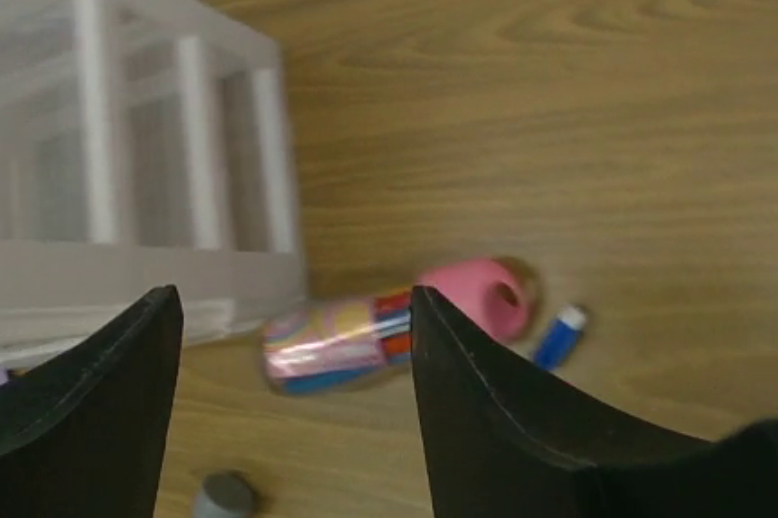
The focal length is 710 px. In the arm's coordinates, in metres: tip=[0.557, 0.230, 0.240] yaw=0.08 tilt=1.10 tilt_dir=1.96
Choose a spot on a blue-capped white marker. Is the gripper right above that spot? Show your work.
Blue-capped white marker: pixel (562, 335)
Spot straight below the gripper: (547, 308)
Error right in the picture ≈ 0.008 m
Error up in the picture ≈ -0.013 m
Picture right, in the arm's axes = (cos(yaw), sin(yaw)) = (cos(0.08), sin(0.08)) = (0.997, 0.080)
Picture up, in the arm's axes = (-sin(yaw), cos(yaw)) = (-0.080, 0.997)
Move = error right × picture right + error up × picture up = 0.008 × (0.997, 0.080) + (-0.013) × (-0.080, 0.997) = (0.009, -0.012) m
Goal = tip + move = (0.557, 0.230) + (0.009, -0.012) = (0.566, 0.218) m
Distance to move = √(0.009² + (-0.012)²) = 0.015 m
Lined up (within 0.02 m)? 0.015 < 0.02, so yes
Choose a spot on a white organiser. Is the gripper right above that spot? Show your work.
White organiser: pixel (2, 135)
Spot straight below the gripper: (547, 308)
Error right in the picture ≈ -0.149 m
Error up in the picture ≈ 0.065 m
Picture right, in the arm's axes = (cos(yaw), sin(yaw)) = (cos(0.08), sin(0.08)) = (0.997, 0.080)
Picture up, in the arm's axes = (-sin(yaw), cos(yaw)) = (-0.080, 0.997)
Move = error right × picture right + error up × picture up = -0.149 × (0.997, 0.080) + 0.065 × (-0.080, 0.997) = (-0.154, 0.053) m
Goal = tip + move = (0.557, 0.230) + (-0.154, 0.053) = (0.403, 0.283) m
Distance to move = √((-0.154)² + 0.053²) = 0.163 m
Lined up (within 0.02 m)? 0.163 ≥ 0.02, so no
